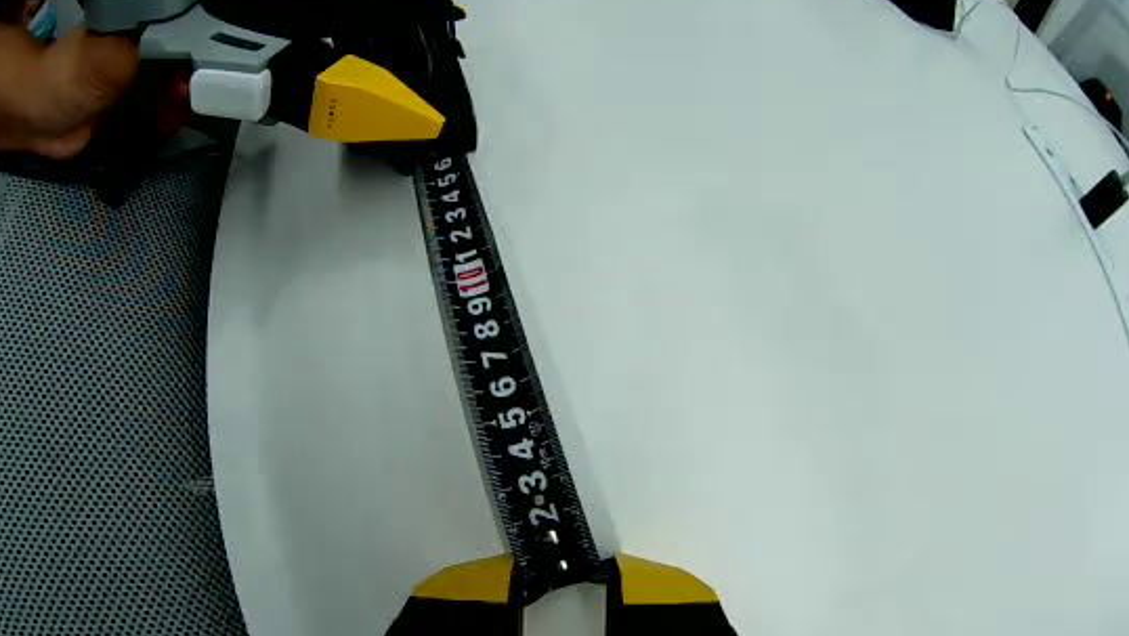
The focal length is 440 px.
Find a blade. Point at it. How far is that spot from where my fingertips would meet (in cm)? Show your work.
Where the fingertips would meet: pixel (576, 538), depth: about 12.5 cm
Blade: pixel (498, 372), depth: about 12.4 cm
Forward = object depth - fingertip depth = 12.4 - 12.5 = -0.1 cm
Right of the fingertips: about -2.2 cm
Down from the fingertips: about -5.1 cm
Distance = sqrt(forward^2 + right^2 + down^2) = sqrt((-0.1)^2 + (-2.2)^2 + (-5.1)^2) = 5.6 cm
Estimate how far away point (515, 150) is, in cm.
17.9
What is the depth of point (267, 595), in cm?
12.2
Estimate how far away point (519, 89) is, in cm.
19.4
